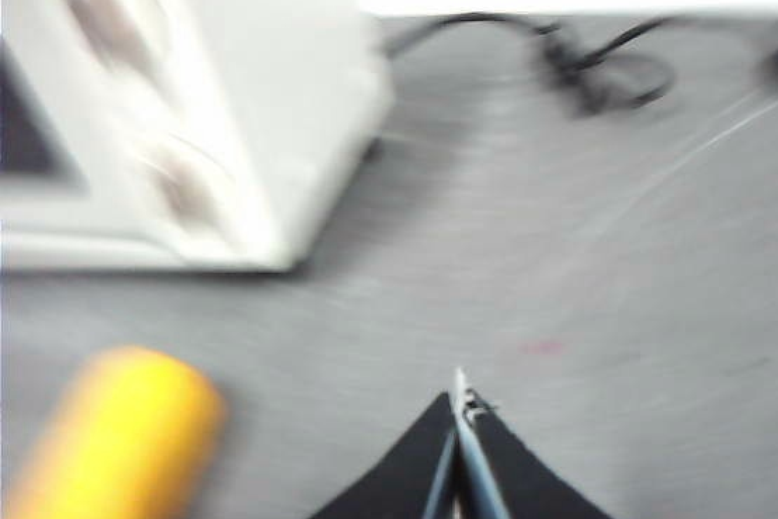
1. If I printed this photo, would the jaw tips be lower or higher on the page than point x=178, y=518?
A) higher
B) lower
A
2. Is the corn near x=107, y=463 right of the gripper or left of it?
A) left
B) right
A
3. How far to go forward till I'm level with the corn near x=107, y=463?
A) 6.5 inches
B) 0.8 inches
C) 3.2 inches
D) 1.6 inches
C
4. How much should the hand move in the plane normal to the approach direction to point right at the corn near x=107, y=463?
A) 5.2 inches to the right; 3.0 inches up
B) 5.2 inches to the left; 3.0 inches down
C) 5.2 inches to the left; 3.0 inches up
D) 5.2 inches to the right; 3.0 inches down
B
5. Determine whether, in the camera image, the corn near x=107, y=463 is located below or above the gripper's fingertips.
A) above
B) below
B
